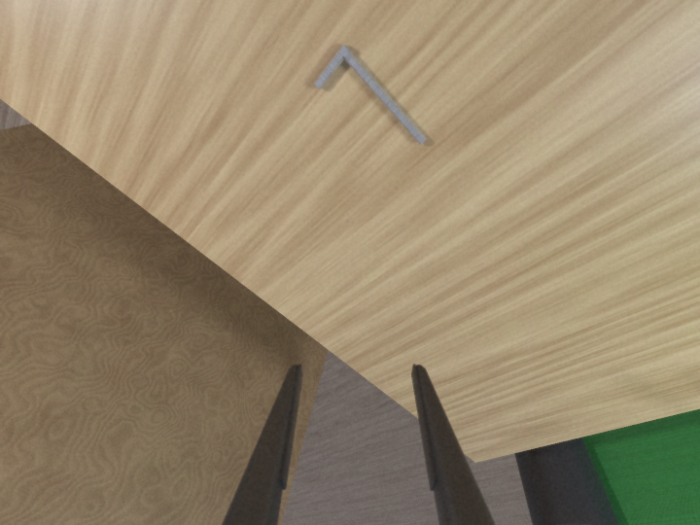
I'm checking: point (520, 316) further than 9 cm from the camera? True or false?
True.
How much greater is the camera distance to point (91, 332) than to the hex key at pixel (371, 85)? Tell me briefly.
31.2 cm, approximately.
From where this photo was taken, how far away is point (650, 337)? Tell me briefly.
Around 21.1 cm.
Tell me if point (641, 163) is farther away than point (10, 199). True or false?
False.
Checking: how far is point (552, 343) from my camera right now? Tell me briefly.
About 22.7 cm.
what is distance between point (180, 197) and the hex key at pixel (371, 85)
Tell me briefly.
About 13.9 cm.
